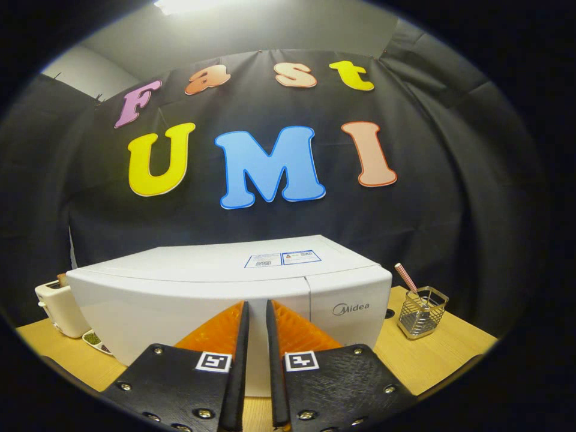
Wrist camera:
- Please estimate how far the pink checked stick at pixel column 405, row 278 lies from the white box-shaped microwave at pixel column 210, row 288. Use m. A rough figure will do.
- about 0.36 meters
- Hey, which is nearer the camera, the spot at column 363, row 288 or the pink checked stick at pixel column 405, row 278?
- the spot at column 363, row 288
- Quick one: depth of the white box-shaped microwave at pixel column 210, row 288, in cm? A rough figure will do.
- about 15 centimeters
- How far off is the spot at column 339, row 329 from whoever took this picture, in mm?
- about 135 millimeters
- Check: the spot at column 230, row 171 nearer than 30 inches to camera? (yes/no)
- yes
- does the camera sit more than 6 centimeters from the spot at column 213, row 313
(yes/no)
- yes
